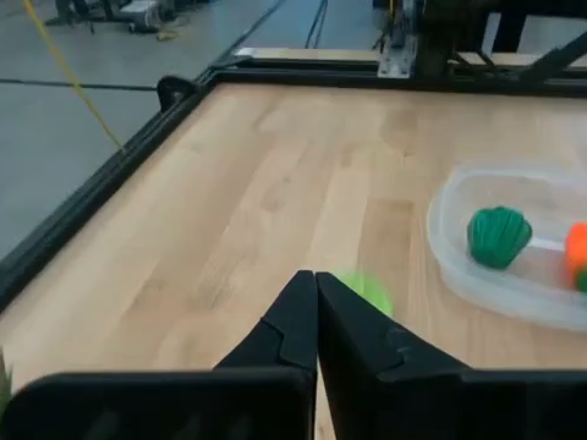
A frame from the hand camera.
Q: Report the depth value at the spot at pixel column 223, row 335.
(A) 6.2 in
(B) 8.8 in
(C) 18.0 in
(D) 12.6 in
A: D
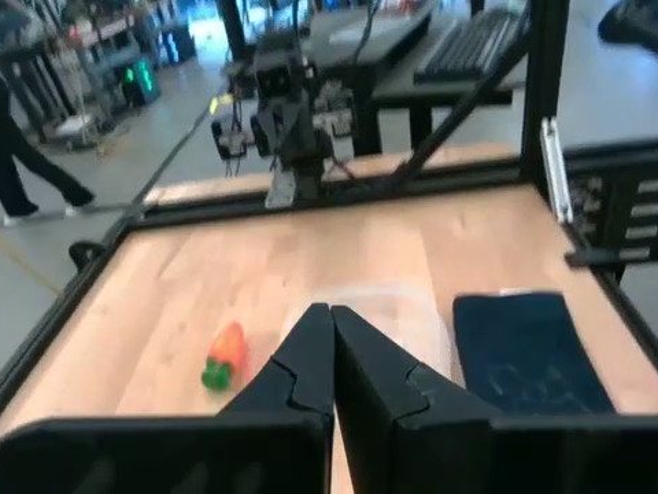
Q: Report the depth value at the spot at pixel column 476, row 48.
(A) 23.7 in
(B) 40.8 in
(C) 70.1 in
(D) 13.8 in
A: B
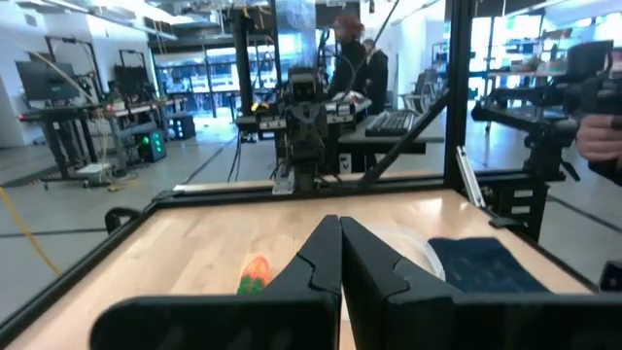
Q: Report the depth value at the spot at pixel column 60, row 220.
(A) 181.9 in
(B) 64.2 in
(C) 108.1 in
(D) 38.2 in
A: C
